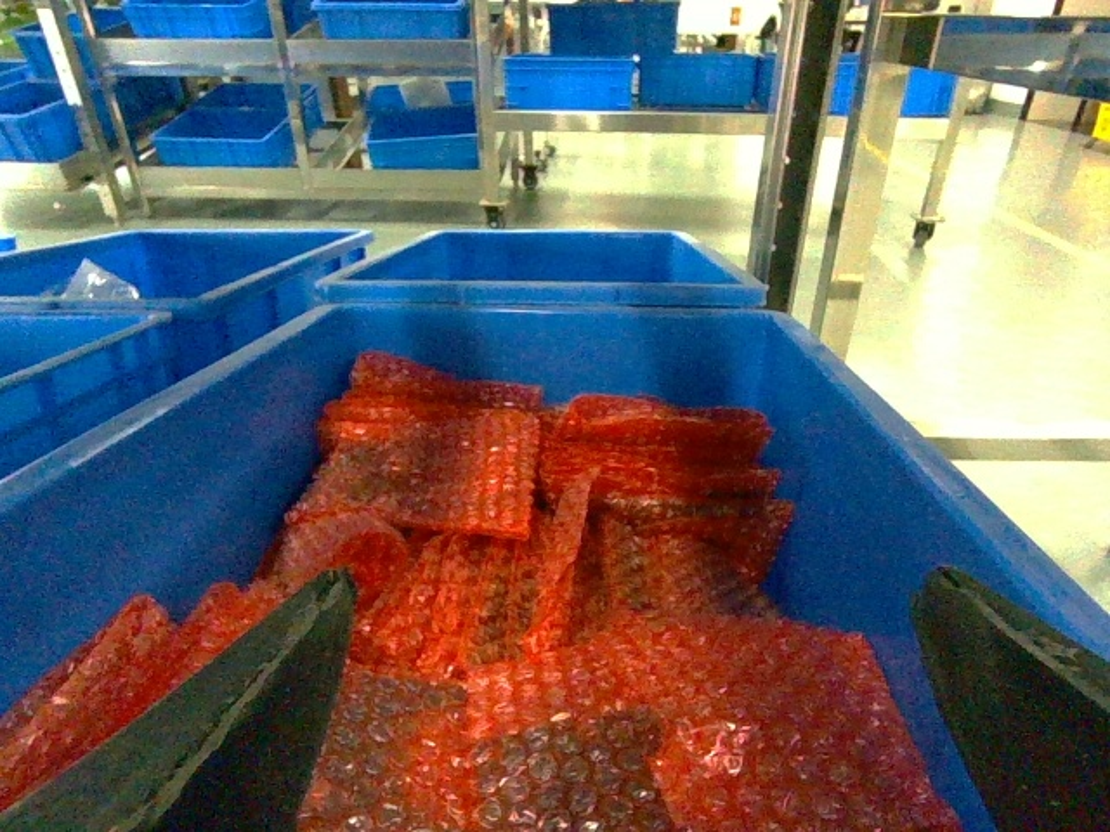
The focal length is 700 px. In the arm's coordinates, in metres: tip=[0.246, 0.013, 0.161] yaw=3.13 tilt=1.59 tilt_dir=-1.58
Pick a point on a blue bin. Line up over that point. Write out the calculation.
Blue bin: pixel (75, 371)
Going straight down, the gripper lands: below the picture
Error right in the picture ≈ -0.303 m
Error up in the picture ≈ 0.294 m
Picture right, in the arm's axes = (cos(yaw), sin(yaw)) = (cos(3.13), sin(3.13)) = (-1.000, 0.012)
Picture up, in the arm's axes = (-sin(yaw), cos(yaw)) = (-0.012, -1.000)
Move = error right × picture right + error up × picture up = -0.303 × (-1.000, 0.012) + 0.294 × (-0.012, -1.000) = (0.299, -0.298) m
Target = tip + move = (0.246, 0.013) + (0.299, -0.298) = (0.545, -0.285) m
Distance to move = √(0.299² + (-0.298)²) = 0.422 m
Lined up before moving (within 0.02 m)? 0.422 ≥ 0.02, so no
